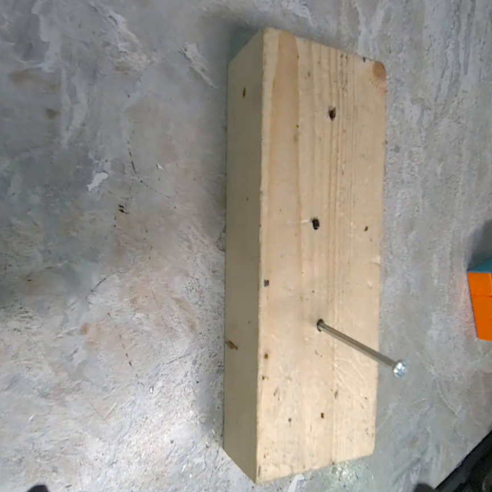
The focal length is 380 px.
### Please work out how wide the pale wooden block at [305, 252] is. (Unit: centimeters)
About 8.6 centimeters.

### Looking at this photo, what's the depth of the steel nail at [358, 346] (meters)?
About 0.170 meters.

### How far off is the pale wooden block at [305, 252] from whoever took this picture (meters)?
About 0.189 meters.

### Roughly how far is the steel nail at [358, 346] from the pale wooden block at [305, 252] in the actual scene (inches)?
About 1.9 inches.

